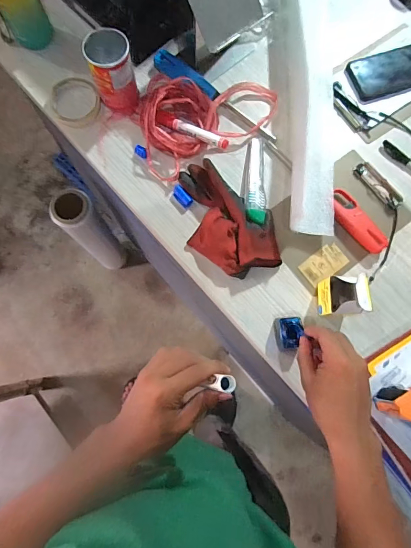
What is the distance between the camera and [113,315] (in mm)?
1425

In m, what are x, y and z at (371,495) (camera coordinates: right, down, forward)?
(0.172, 0.229, 0.361)

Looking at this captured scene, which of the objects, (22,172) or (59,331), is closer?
(59,331)

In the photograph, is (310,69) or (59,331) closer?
(310,69)

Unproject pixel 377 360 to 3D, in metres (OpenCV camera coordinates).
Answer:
(0.255, 0.128, 0.518)

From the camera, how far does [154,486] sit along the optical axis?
0.385 m

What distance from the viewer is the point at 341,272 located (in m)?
0.561

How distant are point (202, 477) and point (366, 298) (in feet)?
0.998

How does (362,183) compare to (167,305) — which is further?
(167,305)

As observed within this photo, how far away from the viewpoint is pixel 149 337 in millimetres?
1438

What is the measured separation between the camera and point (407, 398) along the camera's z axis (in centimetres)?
44.7

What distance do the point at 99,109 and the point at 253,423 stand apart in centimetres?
119.4

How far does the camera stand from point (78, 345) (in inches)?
55.50

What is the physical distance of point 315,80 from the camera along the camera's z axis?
24.03 inches

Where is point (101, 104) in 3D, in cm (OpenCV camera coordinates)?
(-18.7, -30.4, 62.5)

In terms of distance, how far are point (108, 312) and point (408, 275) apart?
114.2cm

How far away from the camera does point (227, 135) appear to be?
22.90 inches

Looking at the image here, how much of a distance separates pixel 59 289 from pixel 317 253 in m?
1.196

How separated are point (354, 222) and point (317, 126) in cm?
18.3

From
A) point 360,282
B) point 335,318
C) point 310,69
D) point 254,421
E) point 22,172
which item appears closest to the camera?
point 360,282

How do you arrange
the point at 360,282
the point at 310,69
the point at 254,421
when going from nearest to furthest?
the point at 360,282 → the point at 310,69 → the point at 254,421

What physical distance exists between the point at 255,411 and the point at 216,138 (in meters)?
1.108

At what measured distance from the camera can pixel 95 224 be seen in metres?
1.279
